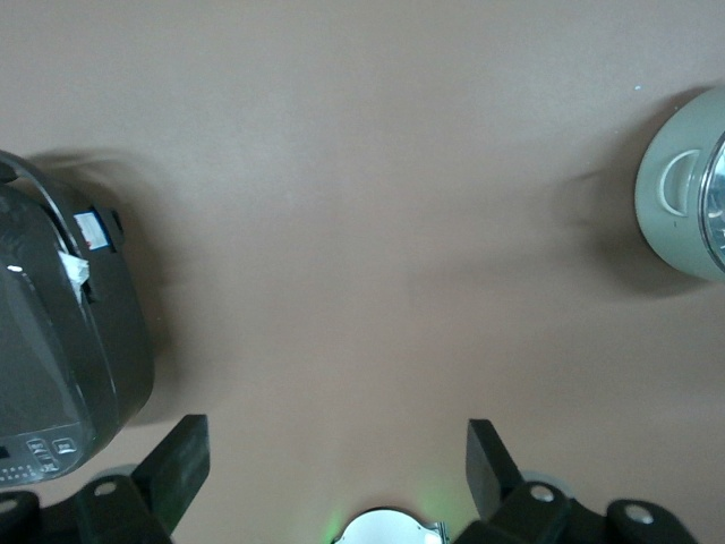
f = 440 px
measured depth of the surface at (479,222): 60.4cm
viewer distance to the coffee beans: no coffee beans in this image
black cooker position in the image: (79,329)
